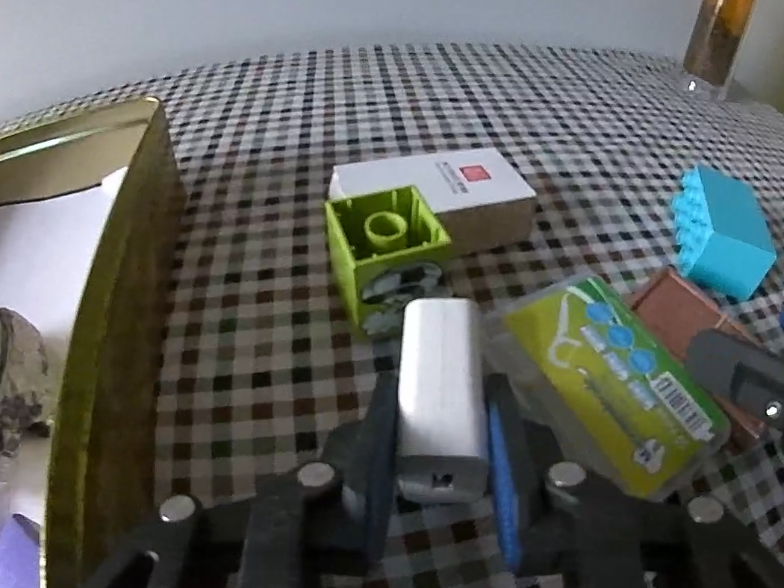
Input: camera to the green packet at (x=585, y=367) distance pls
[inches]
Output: 5.0 in
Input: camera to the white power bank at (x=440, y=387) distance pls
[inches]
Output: 4.2 in
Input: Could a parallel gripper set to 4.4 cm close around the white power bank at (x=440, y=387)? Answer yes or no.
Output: yes
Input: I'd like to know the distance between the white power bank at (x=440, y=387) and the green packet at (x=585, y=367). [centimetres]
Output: 4.7 cm
